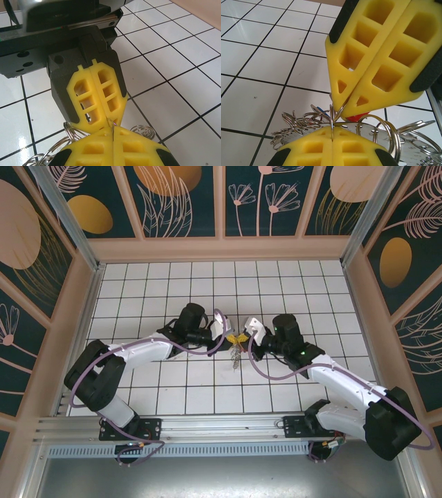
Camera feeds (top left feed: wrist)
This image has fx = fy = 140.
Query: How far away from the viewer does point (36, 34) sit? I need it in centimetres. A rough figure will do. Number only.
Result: 8
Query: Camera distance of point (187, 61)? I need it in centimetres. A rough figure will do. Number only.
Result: 36
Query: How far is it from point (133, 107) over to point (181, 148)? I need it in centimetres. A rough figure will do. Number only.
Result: 11
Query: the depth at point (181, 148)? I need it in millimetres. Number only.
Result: 234
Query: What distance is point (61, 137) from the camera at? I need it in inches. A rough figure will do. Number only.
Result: 9
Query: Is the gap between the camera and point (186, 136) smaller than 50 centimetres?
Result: Yes
